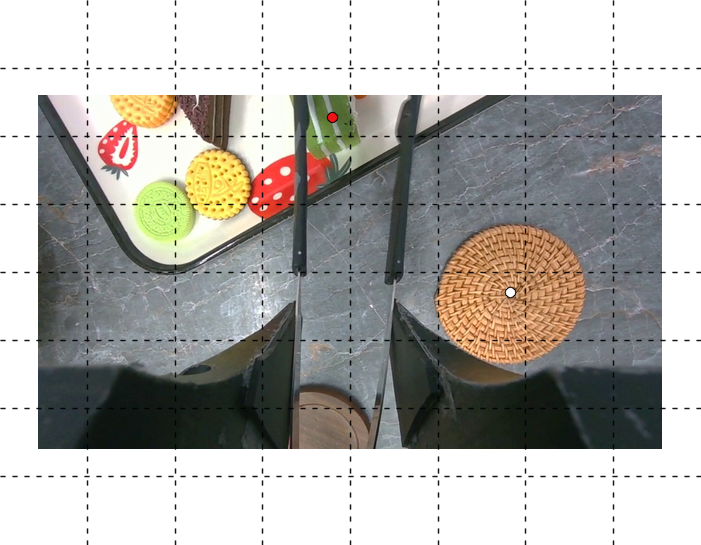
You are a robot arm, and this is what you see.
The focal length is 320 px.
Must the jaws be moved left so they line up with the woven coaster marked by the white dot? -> no
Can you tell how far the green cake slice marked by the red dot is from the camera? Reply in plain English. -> Along the camera's viewing axis, the green cake slice marked by the red dot is 19.2 centimeters out.
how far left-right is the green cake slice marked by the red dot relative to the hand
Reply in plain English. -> The lateral shift required before the jaws line up with the green cake slice marked by the red dot is 0.8 centimeters left.
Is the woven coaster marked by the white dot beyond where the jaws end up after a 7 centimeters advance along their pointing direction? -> no
